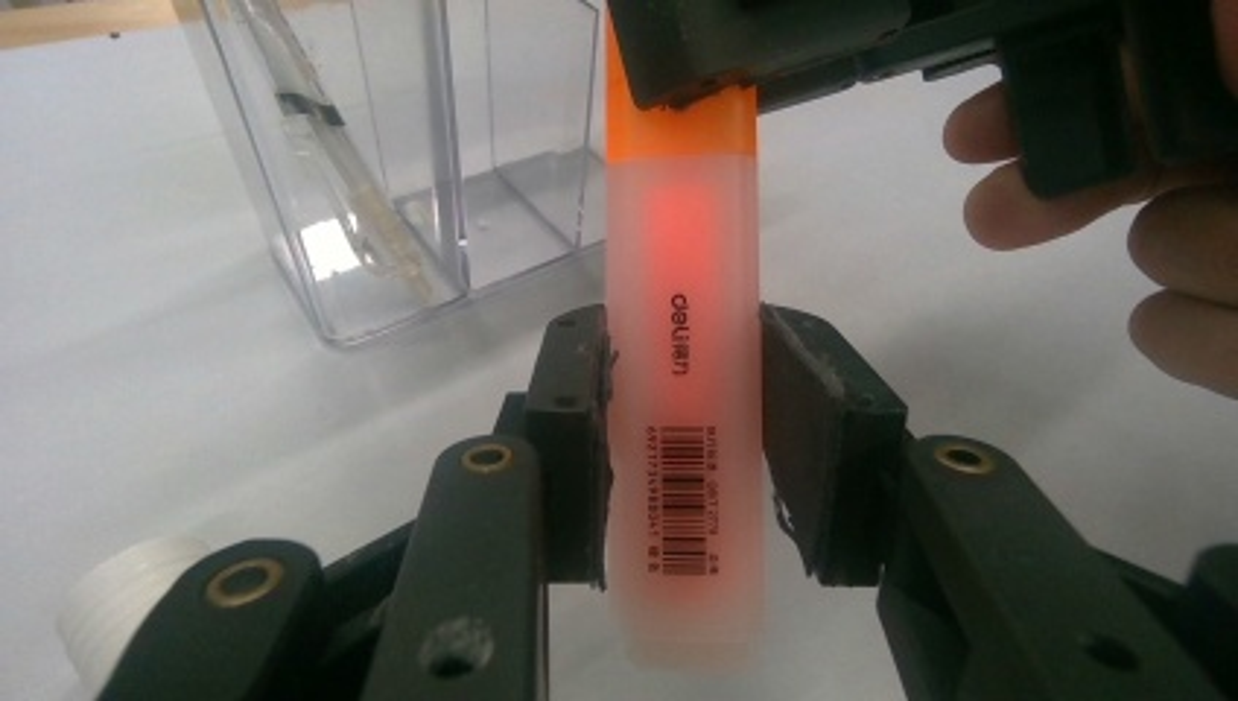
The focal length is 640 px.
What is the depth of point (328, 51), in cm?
12.5
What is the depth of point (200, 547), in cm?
12.3
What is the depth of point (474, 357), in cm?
18.5
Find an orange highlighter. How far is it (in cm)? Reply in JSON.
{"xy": [684, 538], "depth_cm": 8.9}
